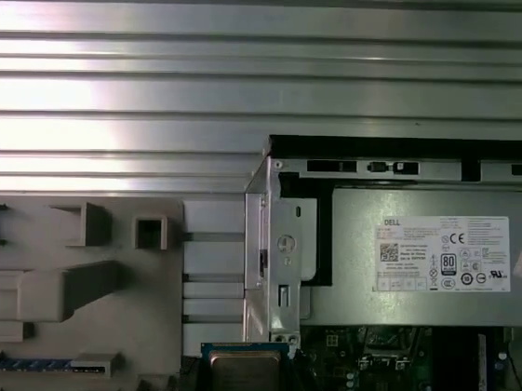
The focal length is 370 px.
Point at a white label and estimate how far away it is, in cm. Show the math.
Position in the image: (440, 253)
Endpoints: (376, 254), (509, 254)
Apparent span = 509 - 376 = 133 px
Physical span ~ 7.7 cm
Distance from the camera = focal length * physical span / apparent span = 370 * 7.7 / 133 = 21.4 cm
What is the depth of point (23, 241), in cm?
35.1
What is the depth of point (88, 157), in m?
0.363
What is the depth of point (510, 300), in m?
0.205
